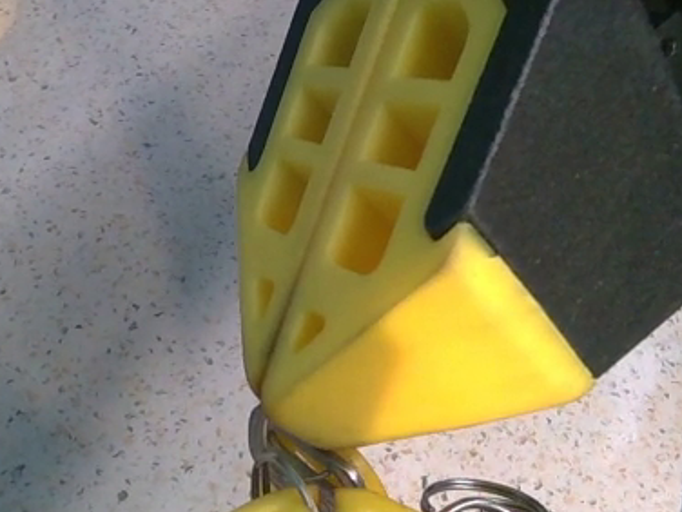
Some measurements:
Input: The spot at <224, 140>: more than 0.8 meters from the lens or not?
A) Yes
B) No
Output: B) No
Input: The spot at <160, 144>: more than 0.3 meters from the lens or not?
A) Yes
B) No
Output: A) Yes
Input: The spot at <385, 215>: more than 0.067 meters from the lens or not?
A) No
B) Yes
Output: B) Yes
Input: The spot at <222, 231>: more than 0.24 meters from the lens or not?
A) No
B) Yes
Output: B) Yes
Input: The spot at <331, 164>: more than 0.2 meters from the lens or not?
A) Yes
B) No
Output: B) No
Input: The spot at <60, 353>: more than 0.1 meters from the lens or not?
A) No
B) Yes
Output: B) Yes
